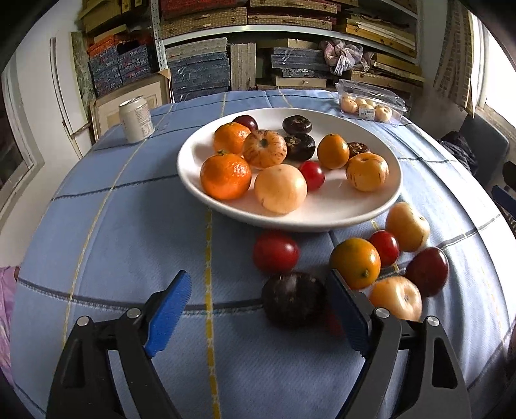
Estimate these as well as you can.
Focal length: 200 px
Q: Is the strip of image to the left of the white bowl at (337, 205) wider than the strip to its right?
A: yes
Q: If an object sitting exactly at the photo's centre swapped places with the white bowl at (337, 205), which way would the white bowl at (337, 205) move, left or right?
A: left
